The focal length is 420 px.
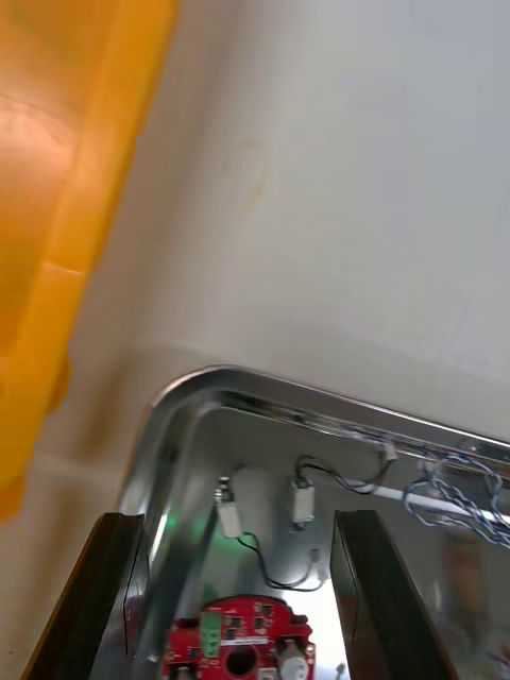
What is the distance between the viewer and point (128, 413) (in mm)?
222

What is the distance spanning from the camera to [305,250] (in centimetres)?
22.2

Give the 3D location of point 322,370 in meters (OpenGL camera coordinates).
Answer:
(0.043, -0.023, -0.234)

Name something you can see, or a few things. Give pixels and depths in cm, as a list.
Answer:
- metal tray (191, 385): 19.2 cm
- red circuit board (242, 646): 24.3 cm

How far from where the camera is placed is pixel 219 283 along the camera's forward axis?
0.717 ft

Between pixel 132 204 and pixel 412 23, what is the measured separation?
0.170m

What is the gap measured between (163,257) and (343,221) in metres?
0.097

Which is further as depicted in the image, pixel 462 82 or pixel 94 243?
pixel 462 82

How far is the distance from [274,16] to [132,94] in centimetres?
11.0

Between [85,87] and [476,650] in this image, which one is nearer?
[85,87]

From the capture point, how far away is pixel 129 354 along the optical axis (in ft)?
0.713

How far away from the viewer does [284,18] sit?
7.96 inches

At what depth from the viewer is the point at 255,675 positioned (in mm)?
243

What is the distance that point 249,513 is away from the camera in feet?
0.783

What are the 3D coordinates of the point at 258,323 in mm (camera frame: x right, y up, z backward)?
(7, 3, -225)

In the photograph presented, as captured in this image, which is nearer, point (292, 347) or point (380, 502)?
point (292, 347)

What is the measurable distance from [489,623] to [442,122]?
32.1cm

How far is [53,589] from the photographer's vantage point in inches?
9.09
